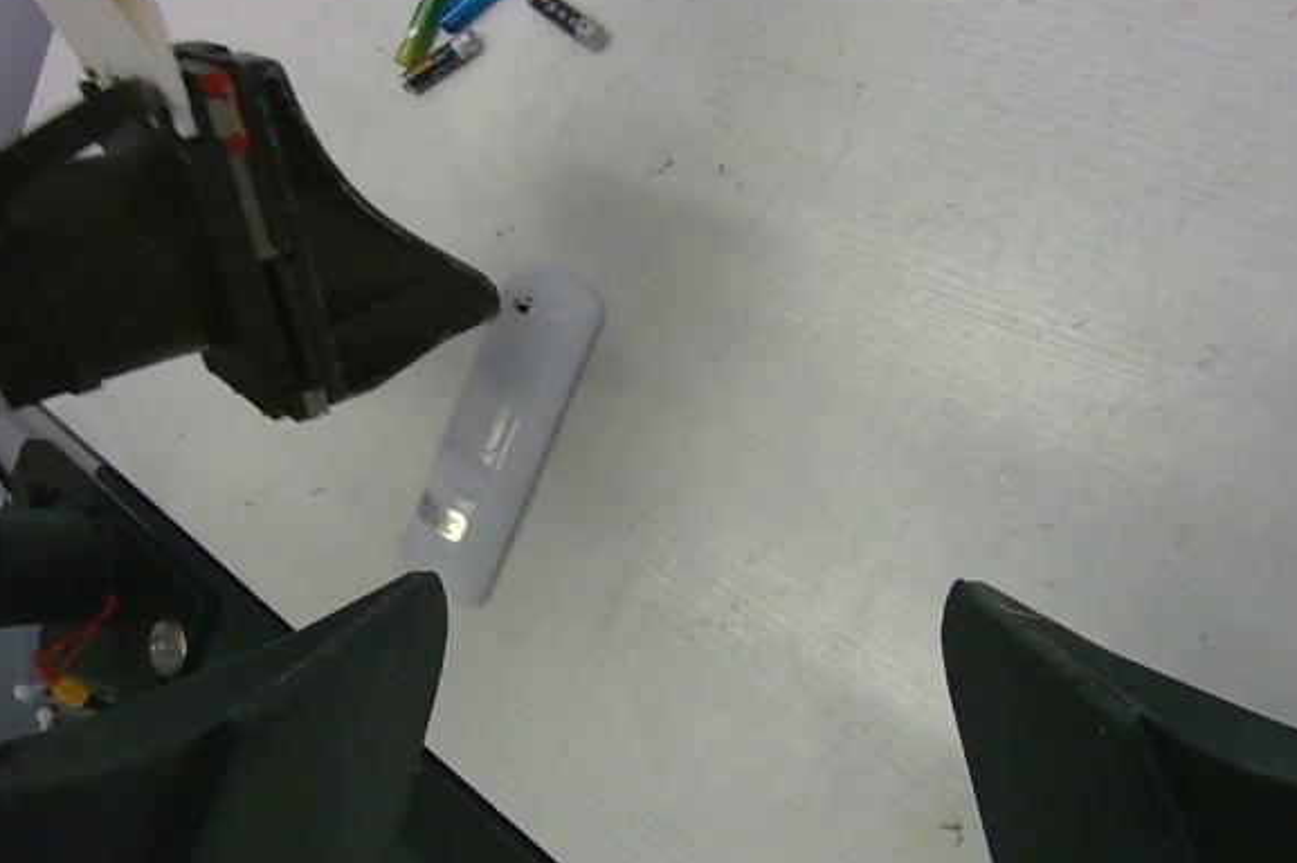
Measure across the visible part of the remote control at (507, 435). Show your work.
Real size ≈ 4.3 cm
Edges: (452, 412), (547, 452)
Apparent size = sqrt((547 - 452)^2 + (452 - 412)^2) = 103 px
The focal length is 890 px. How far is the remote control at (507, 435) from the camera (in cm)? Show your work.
Distance from the camera = focal length * real size / apparent size = 890 * 4.3 / 103 = 37.2 cm
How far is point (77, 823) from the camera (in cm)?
6.1
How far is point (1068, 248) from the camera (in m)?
0.276
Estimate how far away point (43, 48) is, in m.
0.594
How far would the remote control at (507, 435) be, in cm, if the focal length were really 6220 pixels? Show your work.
Distance from the camera = focal length * real size / apparent size = 6220 * 4.3 / 103 = 259.7 cm
